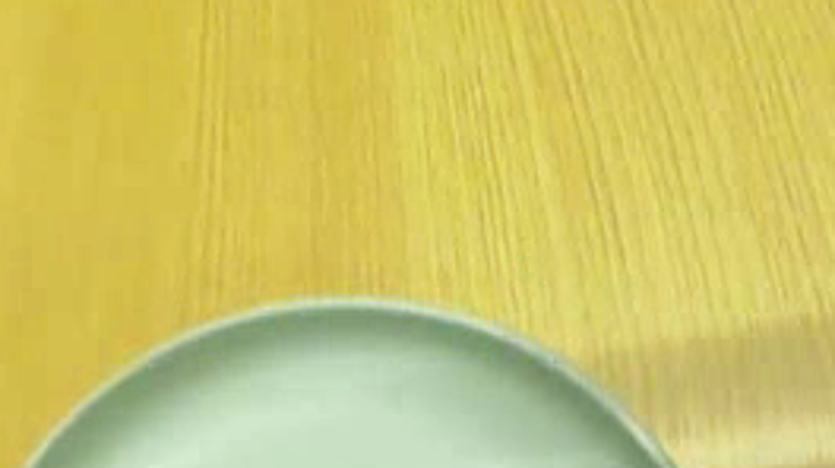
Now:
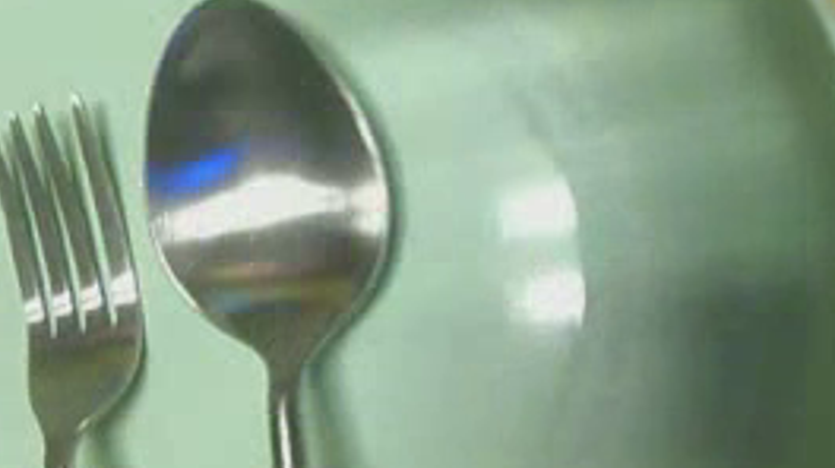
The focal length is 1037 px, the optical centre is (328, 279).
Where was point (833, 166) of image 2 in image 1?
out of view
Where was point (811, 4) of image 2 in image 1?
out of view
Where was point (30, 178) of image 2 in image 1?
out of view
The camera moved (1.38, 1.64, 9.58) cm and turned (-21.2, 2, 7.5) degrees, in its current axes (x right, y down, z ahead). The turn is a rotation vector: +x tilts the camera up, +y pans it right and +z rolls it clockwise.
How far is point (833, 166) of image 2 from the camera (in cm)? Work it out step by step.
Match in image 1: out of view, so can't triangulate
Estimated depth ≈ 11.3 cm
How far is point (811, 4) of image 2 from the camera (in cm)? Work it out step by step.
Match in image 1: out of view, so can't triangulate
Estimated depth ≈ 10.8 cm
